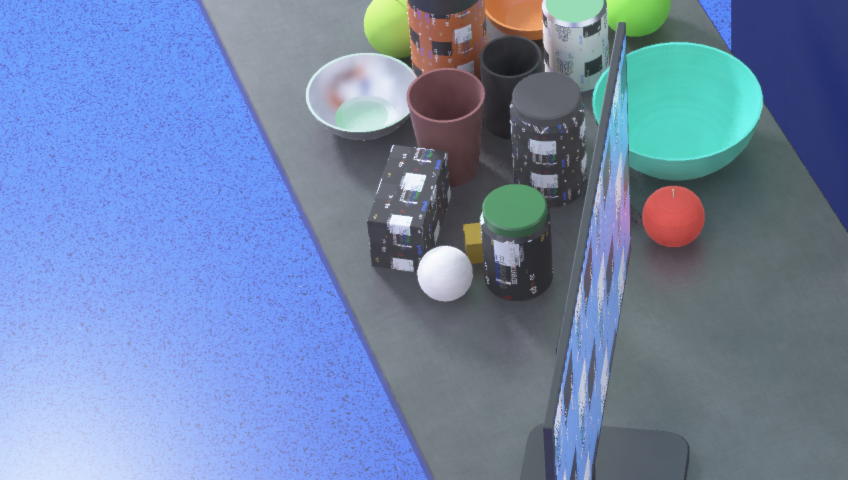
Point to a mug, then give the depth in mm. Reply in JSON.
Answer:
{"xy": [504, 76], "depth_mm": 3758}

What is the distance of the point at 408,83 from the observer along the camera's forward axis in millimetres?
3857

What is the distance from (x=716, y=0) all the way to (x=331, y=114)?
4.189 ft

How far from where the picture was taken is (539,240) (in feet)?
11.779

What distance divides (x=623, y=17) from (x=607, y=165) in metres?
0.683

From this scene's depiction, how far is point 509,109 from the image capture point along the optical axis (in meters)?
3.792

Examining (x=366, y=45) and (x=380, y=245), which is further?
(x=366, y=45)

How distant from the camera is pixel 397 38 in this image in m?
3.882

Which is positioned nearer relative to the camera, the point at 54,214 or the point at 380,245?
the point at 380,245

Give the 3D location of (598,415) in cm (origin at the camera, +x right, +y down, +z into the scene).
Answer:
(17.3, 17.4, 332.8)

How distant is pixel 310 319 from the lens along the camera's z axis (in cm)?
460.4

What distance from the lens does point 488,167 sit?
3798mm

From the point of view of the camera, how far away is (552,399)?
2968 mm

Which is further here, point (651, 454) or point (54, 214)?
point (54, 214)

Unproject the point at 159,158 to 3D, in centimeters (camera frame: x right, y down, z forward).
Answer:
(-38.1, -11.7, 483.9)

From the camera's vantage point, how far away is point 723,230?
370.8cm

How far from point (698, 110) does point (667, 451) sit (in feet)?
1.661

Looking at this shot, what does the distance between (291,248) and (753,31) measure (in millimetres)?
725
